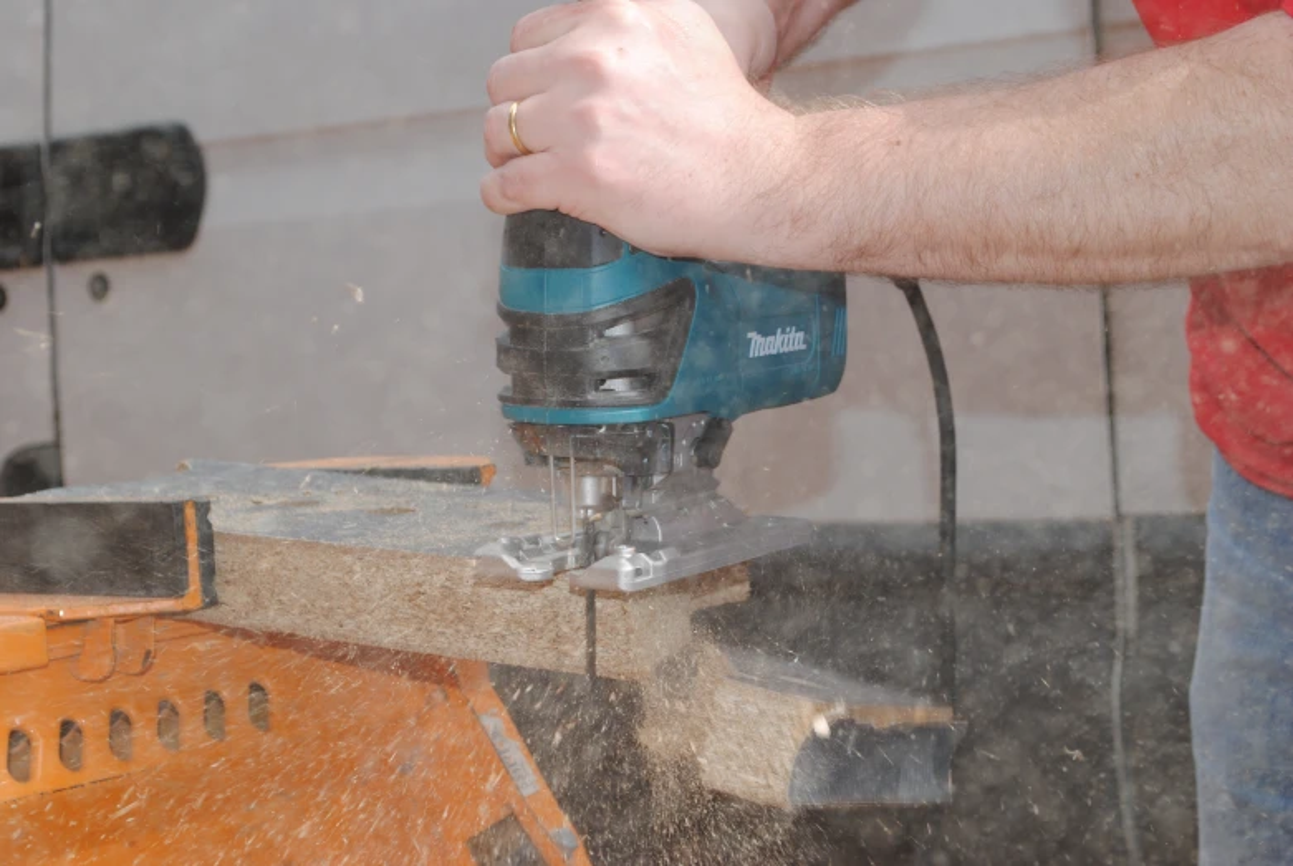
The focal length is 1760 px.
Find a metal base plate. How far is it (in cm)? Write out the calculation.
Position in the image: (692, 555)
Edges: (571, 583), (812, 525)
Size in the image = sqrt((812 - 571)^2 + (583 - 525)^2) = 248 px
True size ≈ 13.0 cm
Distance = focal length * true size / size in the image = 1760 * 13.0 / 248 = 92.3 cm
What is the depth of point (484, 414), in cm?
155.0
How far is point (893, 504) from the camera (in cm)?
146.3
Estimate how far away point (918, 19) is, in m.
1.394
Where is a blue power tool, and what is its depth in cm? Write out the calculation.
Position in the image: (649, 396)
Edges: (626, 588), (666, 260)
Size in the image = sqrt((666 - 626)^2 + (588 - 260)^2) = 330 px
True size ≈ 17.6 cm
Distance = focal length * true size / size in the image = 1760 * 17.6 / 330 = 93.9 cm
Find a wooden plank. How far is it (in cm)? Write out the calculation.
Position in the image: (408, 572)
Edges: (25, 497), (686, 631)
Size in the image = sqrt((686 - 25)^2 + (631 - 497)^2) = 674 px
True size ≈ 37.5 cm
Distance = focal length * true size / size in the image = 1760 * 37.5 / 674 = 97.9 cm
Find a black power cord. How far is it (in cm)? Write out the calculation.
Position in the image: (942, 471)
Edges: (916, 282), (952, 702)
Size in the image = sqrt((952 - 916)^2 + (702 - 282)^2) = 422 px
True size ≈ 28.5 cm
Distance = focal length * true size / size in the image = 1760 * 28.5 / 422 = 118.9 cm
